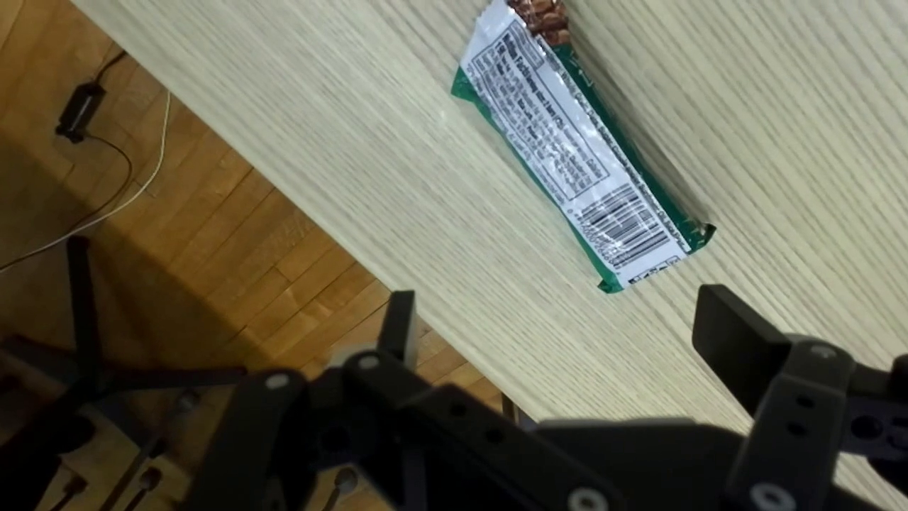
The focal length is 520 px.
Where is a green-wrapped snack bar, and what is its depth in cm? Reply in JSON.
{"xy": [571, 153], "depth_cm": 19.9}
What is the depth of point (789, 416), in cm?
8.5
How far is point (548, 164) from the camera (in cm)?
20.2
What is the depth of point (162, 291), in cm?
133.0
